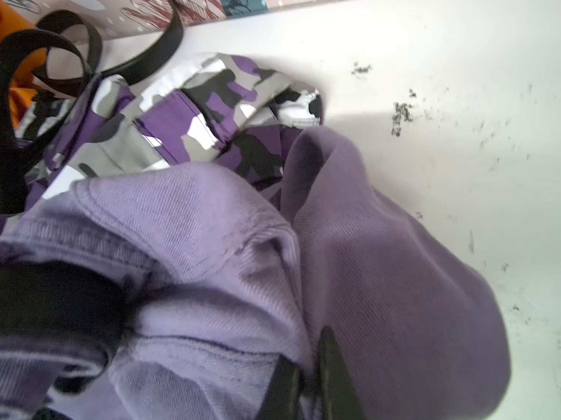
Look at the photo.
### Robot, how far forward along the gripper's pointing direction is the lavender fabric at (234, 270) from your fingertips?
Approximately 0.6 centimeters

### How big is the sideways gap from the hand to the lavender fabric at (234, 270), and which way?
Left by 2.7 centimeters

### Find how much the lavender fabric at (234, 270) is above or below the end effector axis, per the wrist camera.
Up by 2.6 centimeters

